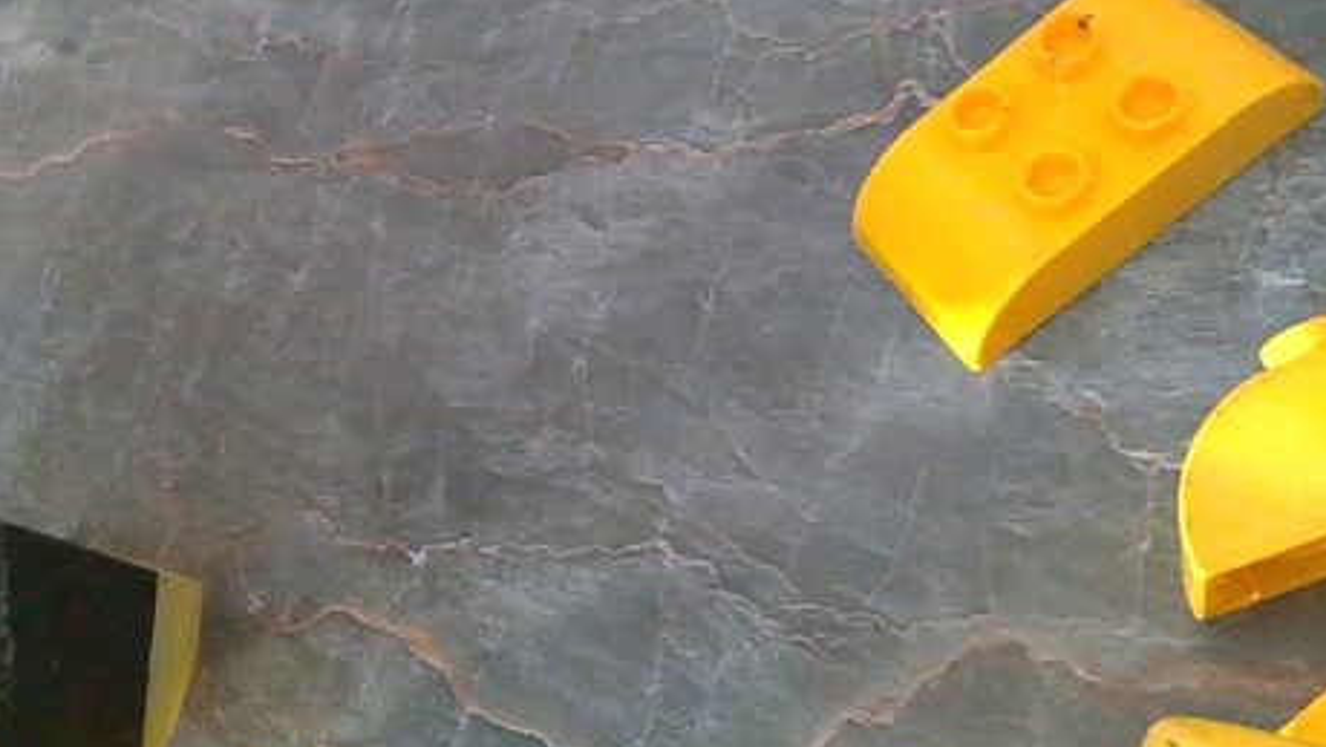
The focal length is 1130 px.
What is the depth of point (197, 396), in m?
0.257
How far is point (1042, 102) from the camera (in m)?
0.165
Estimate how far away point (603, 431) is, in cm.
20.4
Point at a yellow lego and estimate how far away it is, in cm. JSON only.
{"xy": [1134, 99], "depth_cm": 15.8}
